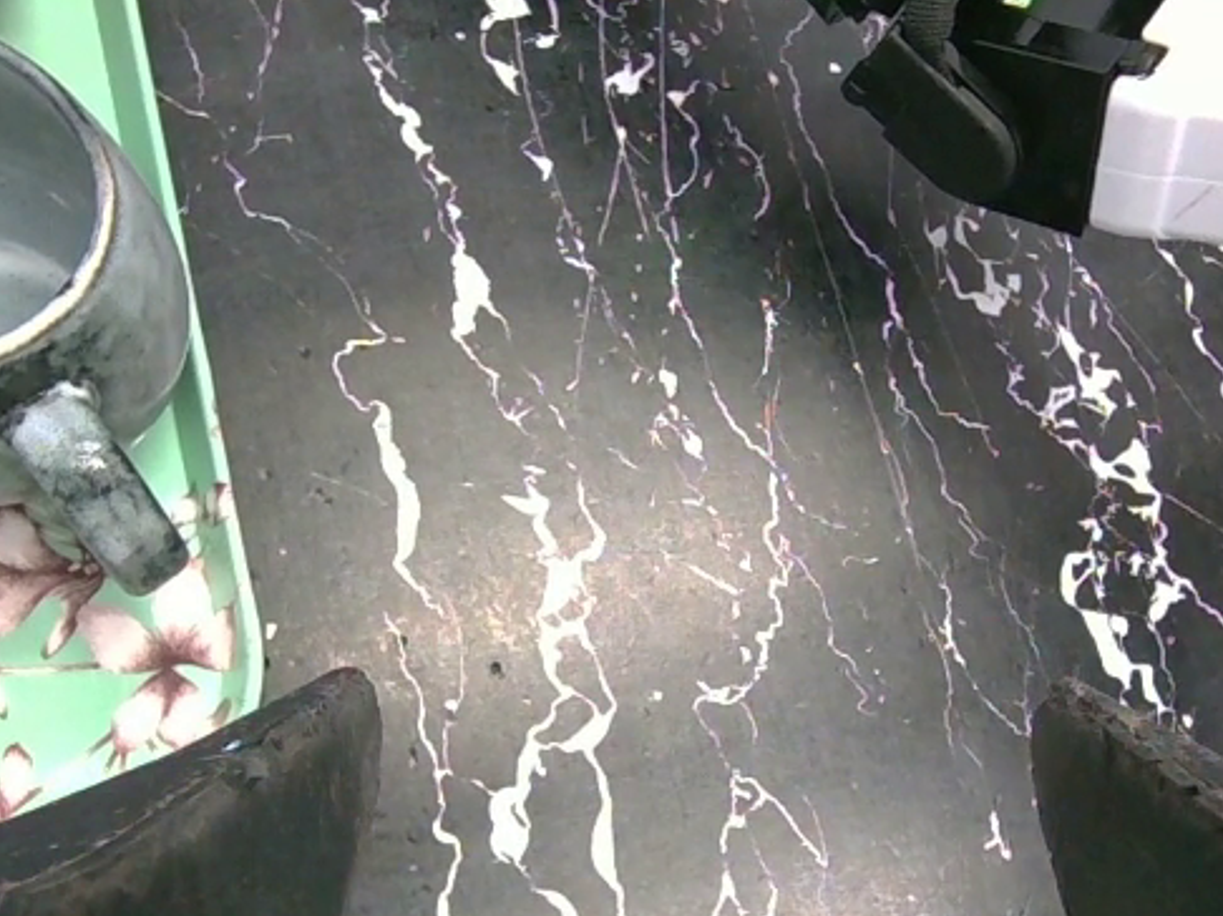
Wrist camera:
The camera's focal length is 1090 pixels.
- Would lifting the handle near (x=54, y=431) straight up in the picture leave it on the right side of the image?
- No.
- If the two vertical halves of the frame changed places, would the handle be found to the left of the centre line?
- No.
